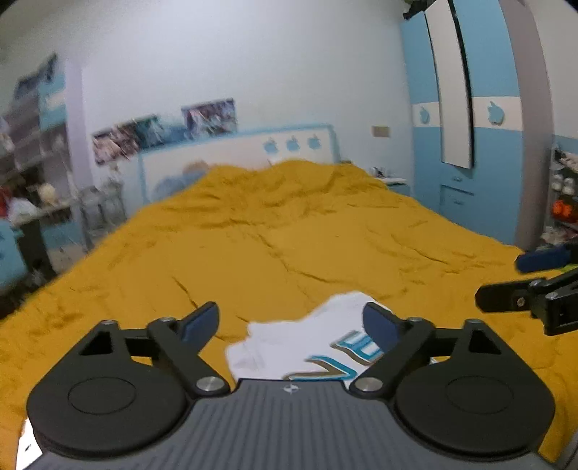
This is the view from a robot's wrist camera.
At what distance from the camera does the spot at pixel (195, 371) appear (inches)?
The depth is 2.6 inches.

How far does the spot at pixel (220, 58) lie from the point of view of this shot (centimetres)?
Looks like 170.8 centimetres.

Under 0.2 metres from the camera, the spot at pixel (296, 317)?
no

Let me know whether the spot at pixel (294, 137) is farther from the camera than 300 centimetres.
no

